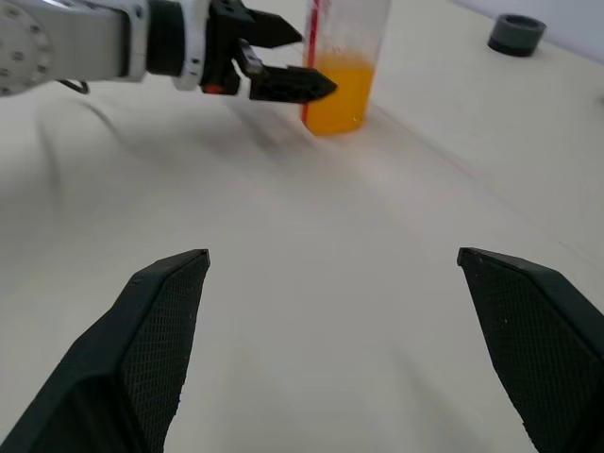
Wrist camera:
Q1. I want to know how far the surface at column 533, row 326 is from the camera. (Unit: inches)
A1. Approx. 2.8 in.

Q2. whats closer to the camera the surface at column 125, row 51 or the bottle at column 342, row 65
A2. The surface at column 125, row 51.

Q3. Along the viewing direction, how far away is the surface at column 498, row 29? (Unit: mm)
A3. Approx. 497 mm.

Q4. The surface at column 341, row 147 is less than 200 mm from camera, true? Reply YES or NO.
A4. NO.

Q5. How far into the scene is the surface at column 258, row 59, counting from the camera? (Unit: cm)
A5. Approx. 26.1 cm.

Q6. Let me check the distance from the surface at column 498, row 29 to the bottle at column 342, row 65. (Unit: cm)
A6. Approx. 33.4 cm.

